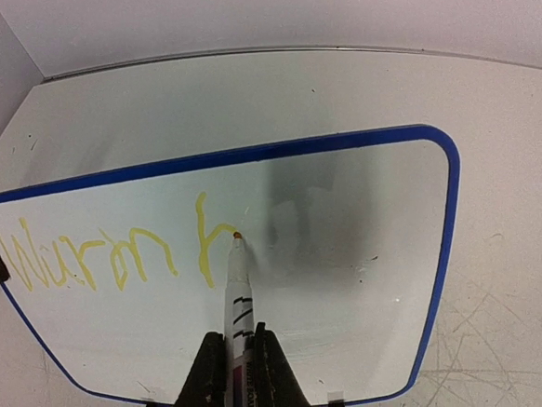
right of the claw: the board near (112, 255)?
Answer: No.
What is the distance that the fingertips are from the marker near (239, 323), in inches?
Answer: Approximately 0.3 in.
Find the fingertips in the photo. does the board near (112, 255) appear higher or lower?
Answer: Higher.
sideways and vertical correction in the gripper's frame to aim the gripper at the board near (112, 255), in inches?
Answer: 2.8 in to the left, 0.9 in down.
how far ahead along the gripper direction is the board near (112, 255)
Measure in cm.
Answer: Approximately 7.0 cm.
